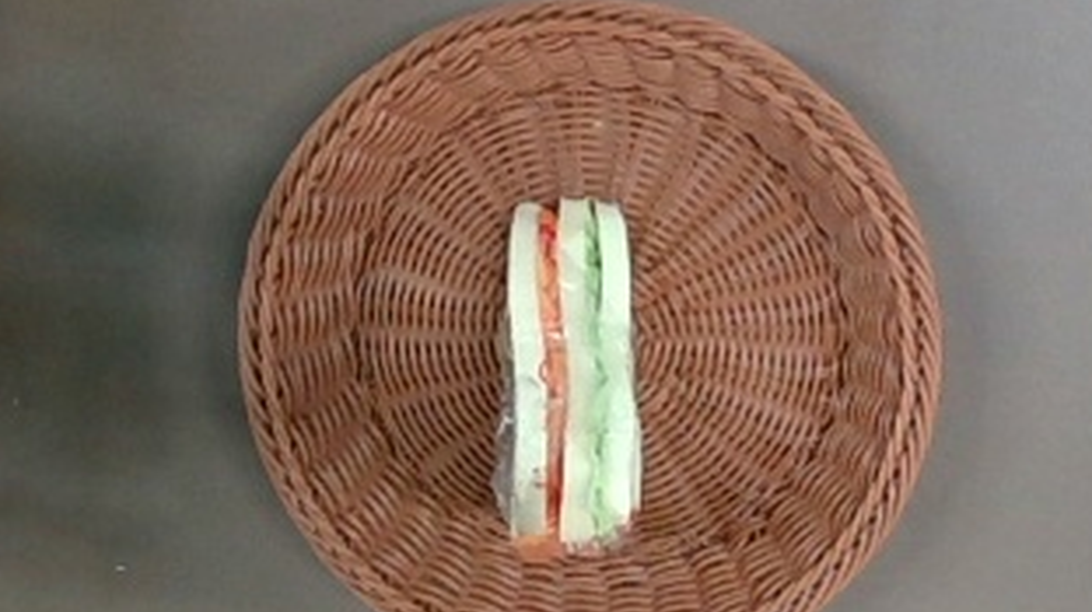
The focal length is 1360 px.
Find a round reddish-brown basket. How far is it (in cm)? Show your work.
Pixel: (383, 410)
Endpoints: (239, 342), (939, 342)
Size in pixels = 939 - 239 = 700 px
Actual size ≈ 29.3 cm
Depth = focal length · actual size / size in pixels = 1360 · 29.3 / 700 = 56.9 cm
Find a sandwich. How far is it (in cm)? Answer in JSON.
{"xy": [572, 375], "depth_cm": 53.6}
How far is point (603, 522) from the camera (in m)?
0.537
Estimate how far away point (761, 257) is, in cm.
59.6
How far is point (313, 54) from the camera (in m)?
0.602
